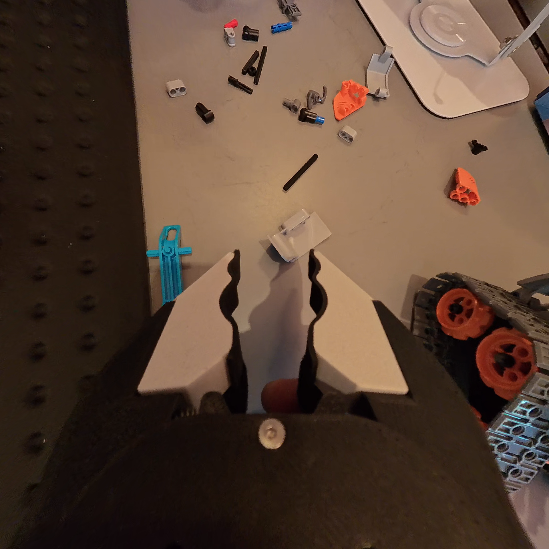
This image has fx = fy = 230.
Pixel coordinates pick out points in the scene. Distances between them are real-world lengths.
Quick check: how far is pixel 163,166 from pixel 174,17?

About 16.6 centimetres apart.

How far away does pixel 12,266 sit from the point where this was shot?

It's roughly 12.9 centimetres from the lens.

Determine whether pixel 174,17 is positioned at a distance of less than 40 centimetres from the camera.

Yes

I want to know how far pixel 389,43 is from pixel 185,43.

Somewhere around 22.1 centimetres.

pixel 314,358 further from lens than pixel 292,131

No

